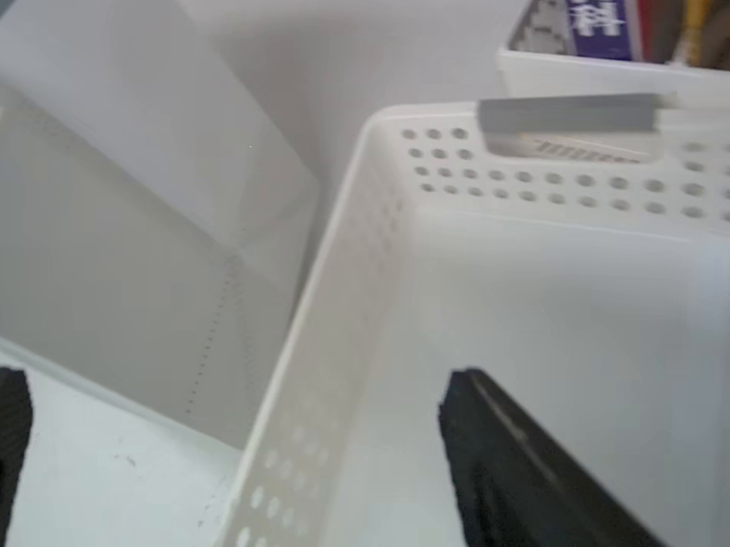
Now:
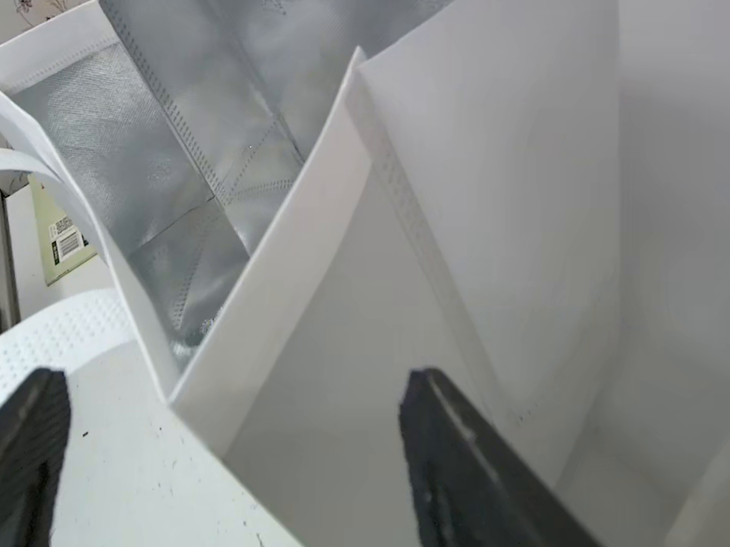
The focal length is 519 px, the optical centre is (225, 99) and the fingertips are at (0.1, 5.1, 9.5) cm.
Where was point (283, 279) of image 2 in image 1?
out of view
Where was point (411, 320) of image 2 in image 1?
[103, 206]
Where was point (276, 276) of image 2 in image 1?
out of view
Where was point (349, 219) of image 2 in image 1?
out of view
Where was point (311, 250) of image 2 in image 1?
out of view
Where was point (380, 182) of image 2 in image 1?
[17, 119]
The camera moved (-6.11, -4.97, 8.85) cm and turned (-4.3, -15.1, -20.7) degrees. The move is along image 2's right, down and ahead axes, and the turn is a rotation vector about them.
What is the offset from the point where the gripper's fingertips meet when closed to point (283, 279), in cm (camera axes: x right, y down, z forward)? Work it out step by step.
In image 1: out of view, so can't triangulate
Depth ≈ 10.5 cm
Right of the camera ≈ 1.2 cm
Down from the camera ≈ 3.4 cm
Offset = (right, down, depth) − fingertips = (1.2, 3.4, 10.5) − (0.1, 5.1, 9.5) = (1.1, -1.7, 1.0) cm
If I closed now, would that point be between the fingertips? no
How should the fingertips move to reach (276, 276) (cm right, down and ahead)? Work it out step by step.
In image 1: out of view, so can't triangulate
Depth ≈ 10.3 cm
Right of the camera ≈ 1.0 cm
Down from the camera ≈ 3.3 cm
Offset = (right, down, depth) − fingertips = (1.0, 3.3, 10.3) − (0.1, 5.1, 9.5) = (0.9, -1.8, 0.8) cm
If I closed now, would that point be between the fingertips? no
